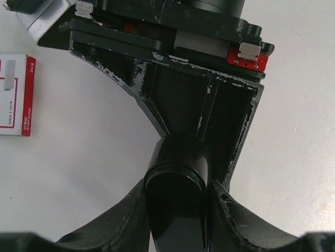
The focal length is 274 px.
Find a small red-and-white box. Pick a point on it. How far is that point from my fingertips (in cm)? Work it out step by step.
Where the fingertips would meet: at (179, 186), depth ≈ 14.9 cm
Small red-and-white box: at (8, 95), depth ≈ 22.7 cm
Forward = object depth - fingertip depth = 22.7 - 14.9 = 7.8 cm
Right of the fingertips ≈ -14.5 cm
Down from the fingertips ≈ -6.7 cm
Total distance = √(forward² + right² + down²) = √(7.8² + (-14.5)² + (-6.7)²) = 17.8 cm
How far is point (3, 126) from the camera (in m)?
0.227
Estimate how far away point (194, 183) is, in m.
0.114
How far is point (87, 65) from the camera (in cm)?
23.5
